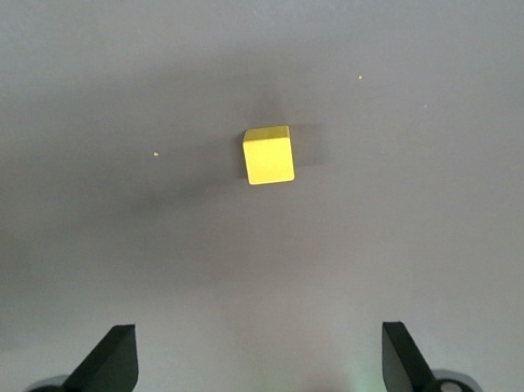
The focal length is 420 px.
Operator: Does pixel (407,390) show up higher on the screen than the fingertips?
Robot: No.
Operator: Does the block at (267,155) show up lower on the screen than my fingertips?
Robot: No.
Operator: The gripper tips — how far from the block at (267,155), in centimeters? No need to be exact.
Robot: 29 centimeters from the fingertips.
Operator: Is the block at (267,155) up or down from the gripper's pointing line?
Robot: The gripper should go up.
